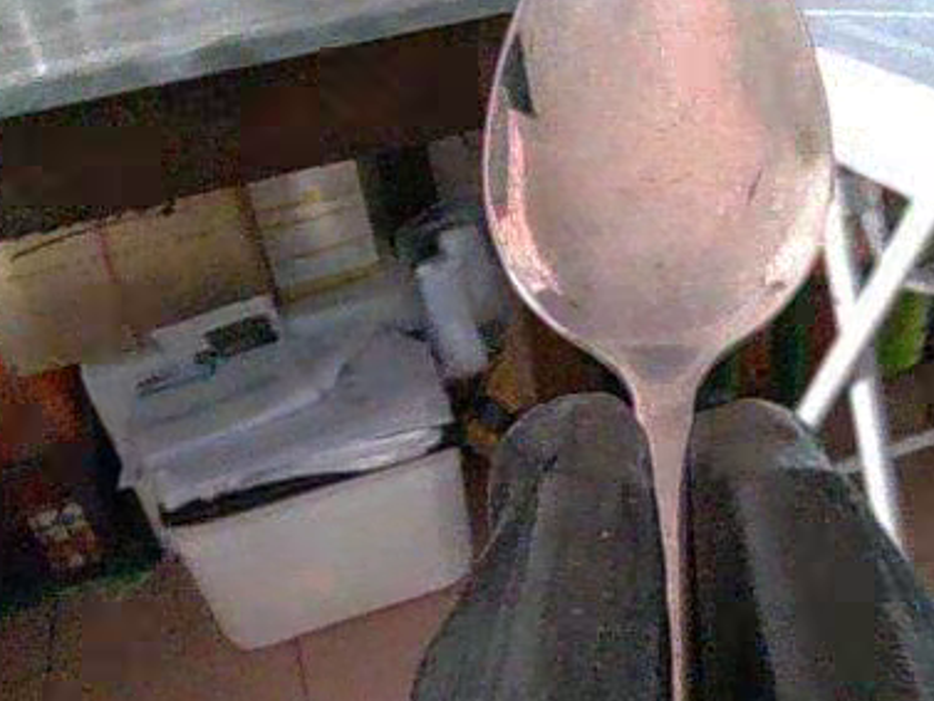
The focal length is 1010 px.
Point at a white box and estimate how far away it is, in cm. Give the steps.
Location: (318, 558)
Edges: (201, 590), (466, 516)
Span in pixels = sqrt((466 - 201)^2 + (590 - 516)^2) = 275 px
True span: about 28.5 cm
Depth = focal length * true span / span in pixels = 1010 * 28.5 / 275 = 104.7 cm
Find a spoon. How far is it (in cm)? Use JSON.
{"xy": [660, 149], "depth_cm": 11.6}
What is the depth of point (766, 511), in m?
0.075
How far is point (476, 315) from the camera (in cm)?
114.3
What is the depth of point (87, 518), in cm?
122.1
